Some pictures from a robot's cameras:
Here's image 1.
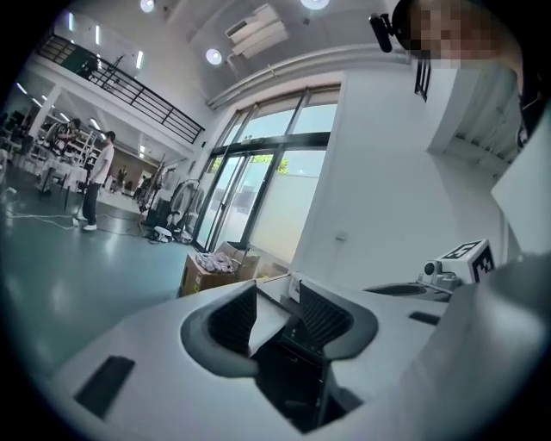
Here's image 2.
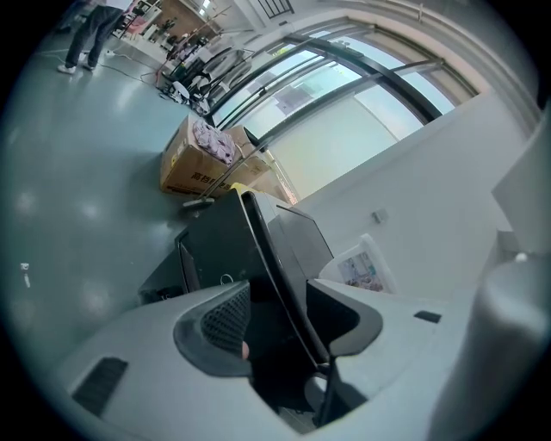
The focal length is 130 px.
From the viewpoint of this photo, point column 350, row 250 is 0.5 feet away.
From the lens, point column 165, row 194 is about 2.7 feet away.
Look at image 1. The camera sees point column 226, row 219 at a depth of 7.8 feet.
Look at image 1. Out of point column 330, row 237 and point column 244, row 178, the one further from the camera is point column 244, row 178.
